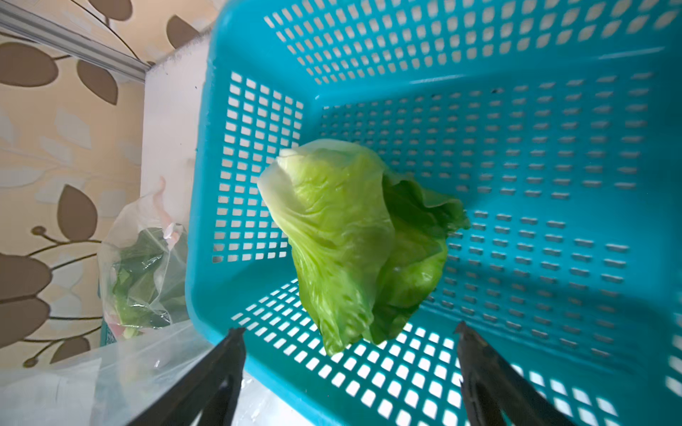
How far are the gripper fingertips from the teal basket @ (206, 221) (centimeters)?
About 18.2 centimetres from the teal basket @ (206, 221).
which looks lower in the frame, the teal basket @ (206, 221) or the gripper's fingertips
In the frame, the gripper's fingertips appear lower than the teal basket @ (206, 221).
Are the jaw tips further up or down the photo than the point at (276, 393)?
In the photo, the jaw tips appear further up.
